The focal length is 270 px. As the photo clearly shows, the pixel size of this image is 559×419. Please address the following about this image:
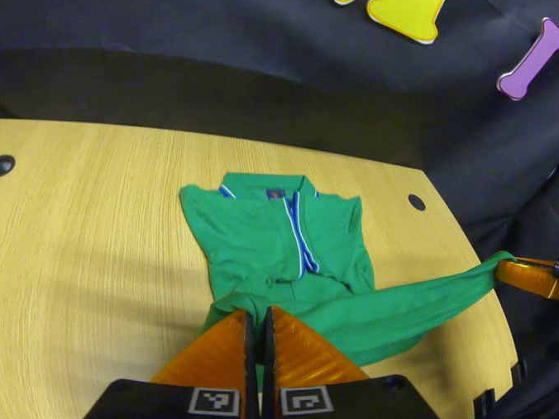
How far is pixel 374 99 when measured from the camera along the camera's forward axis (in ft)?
1.444

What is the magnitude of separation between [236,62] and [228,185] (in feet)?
0.721

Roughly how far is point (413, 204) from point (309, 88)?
1.165ft

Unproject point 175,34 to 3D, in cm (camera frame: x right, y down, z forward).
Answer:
(-14.2, -28.6, 27.8)

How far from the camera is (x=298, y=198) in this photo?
1.357ft

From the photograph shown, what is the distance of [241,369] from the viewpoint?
84mm

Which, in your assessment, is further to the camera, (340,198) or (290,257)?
(340,198)

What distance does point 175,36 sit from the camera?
0.921 feet

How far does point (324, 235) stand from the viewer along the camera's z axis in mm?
385

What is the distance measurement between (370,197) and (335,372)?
458mm

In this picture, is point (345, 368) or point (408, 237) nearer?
point (345, 368)

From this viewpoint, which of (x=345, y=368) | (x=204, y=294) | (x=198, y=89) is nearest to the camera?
(x=345, y=368)

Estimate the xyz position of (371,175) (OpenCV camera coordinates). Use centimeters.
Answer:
(20.3, -8.4, 55.3)

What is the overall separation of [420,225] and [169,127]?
1.741 feet

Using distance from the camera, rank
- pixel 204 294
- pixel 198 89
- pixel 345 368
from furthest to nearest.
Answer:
1. pixel 198 89
2. pixel 204 294
3. pixel 345 368

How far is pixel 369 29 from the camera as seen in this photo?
0.314 metres

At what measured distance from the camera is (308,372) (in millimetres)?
82

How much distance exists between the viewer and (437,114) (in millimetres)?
469

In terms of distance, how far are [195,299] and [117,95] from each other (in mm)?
371

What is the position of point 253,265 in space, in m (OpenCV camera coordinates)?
(-0.031, 0.078, 0.313)

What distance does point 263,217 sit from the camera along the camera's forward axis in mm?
369

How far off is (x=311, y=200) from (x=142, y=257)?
27.0 cm
